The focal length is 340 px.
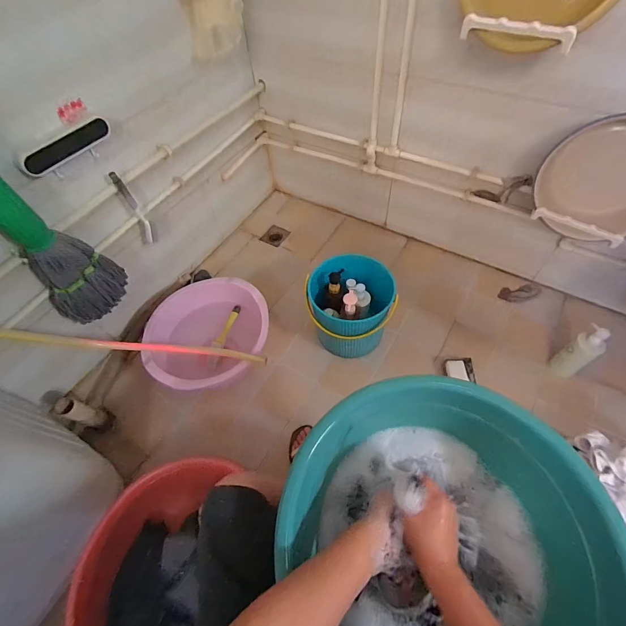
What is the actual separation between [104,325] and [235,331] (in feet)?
1.385

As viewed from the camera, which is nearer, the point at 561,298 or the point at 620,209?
the point at 620,209

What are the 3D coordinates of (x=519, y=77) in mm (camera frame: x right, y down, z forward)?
(513, -584, 833)

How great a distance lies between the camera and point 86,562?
733 mm

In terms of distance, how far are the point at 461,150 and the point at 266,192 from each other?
86.8cm

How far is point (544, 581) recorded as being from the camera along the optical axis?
49.1cm

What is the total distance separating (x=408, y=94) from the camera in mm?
993

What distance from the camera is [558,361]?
1.033 meters

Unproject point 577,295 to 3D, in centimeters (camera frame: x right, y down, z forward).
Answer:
(91.8, -6.0, 116.4)

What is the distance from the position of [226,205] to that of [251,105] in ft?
1.291

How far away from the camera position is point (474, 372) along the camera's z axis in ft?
3.516

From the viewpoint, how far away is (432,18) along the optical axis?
839 millimetres

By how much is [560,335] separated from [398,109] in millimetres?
941

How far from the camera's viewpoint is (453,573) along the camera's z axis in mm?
401

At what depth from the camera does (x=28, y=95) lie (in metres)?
0.787

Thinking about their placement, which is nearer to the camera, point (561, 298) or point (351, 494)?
point (351, 494)

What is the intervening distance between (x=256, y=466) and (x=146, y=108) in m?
1.132

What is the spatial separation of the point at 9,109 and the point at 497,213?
137.0 cm

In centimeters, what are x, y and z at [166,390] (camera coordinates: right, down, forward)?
(-49.1, 26.1, 112.5)

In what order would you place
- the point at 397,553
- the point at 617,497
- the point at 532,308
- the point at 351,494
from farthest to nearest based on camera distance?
the point at 532,308, the point at 617,497, the point at 351,494, the point at 397,553

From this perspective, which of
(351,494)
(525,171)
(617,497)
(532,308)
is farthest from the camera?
(532,308)

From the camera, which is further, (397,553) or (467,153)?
(467,153)

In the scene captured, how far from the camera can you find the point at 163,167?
1081 millimetres
